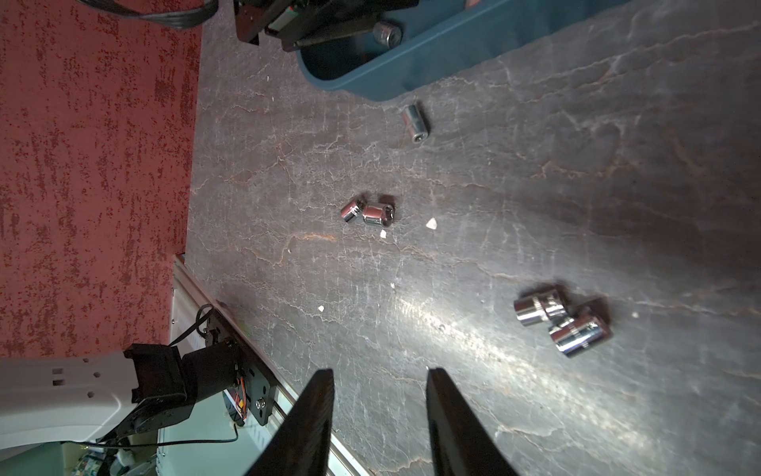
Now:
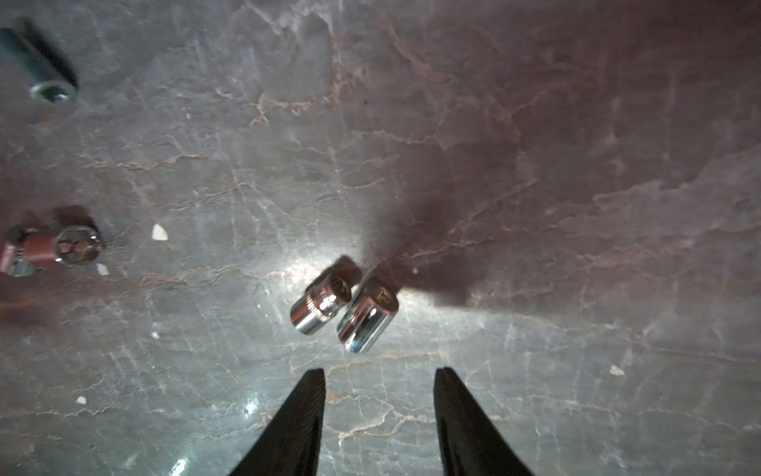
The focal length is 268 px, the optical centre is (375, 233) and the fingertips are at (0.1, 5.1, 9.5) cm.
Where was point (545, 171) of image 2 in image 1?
out of view
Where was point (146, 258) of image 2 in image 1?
[415, 236]
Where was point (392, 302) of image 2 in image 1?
[605, 330]
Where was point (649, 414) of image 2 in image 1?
out of view
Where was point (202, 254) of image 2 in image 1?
[454, 245]
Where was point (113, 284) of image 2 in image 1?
[384, 244]
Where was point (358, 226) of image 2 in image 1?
[591, 263]
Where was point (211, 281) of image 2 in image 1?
[451, 264]
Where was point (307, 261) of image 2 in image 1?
[534, 275]
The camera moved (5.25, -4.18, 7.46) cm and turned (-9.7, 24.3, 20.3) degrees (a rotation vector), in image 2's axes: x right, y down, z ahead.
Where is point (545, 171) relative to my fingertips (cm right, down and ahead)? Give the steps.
Match in image 1: out of view, so can't triangulate
Depth by eye ≈ 9.7 cm
Right of the camera ≈ 6.2 cm
Down from the camera ≈ -2.1 cm
Offset = (right, down, depth) − fingertips = (6.2, -2.1, 9.7) − (0.1, 5.1, 9.5) = (6.1, -7.2, 0.2) cm
Would the fingertips close on that exact spot? no
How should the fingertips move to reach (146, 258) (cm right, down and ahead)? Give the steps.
Match in image 1: (415, 236)
Lens distortion: small
Corrected for the turn = (415, 236) rotated by (9.7, -24.3, -20.3) degrees = (291, 196)
Shift in x = 291 − 146 = 145 px
Pixels from centre = 291 − 375 = -84 px
Depth = (focal length × move right − pixels from centre × move ahead) ÷ shift = (268 × 5.25 − (-84) × 7.46) ÷ 145 = (1407 − (-626.64)) ÷ 145 = 2033.64 ÷ 145 = 14.0 cm
Right of the camera = (x − centre x) × depth ÷ focal length = (146 − 375) × 14.0 ÷ 268 = -12.0 cm
Down from the camera = (y − centre y) × depth ÷ focal length = (258 − 233) × 14.0 ÷ 268 = 1.3 cm
Offset = (right, down, depth) − fingertips = (-12.0, 1.3, 14.0) − (0.1, 5.1, 9.5) = (-12.1, -3.8, 4.5) cm
Would the fingertips close on that exact spot? no
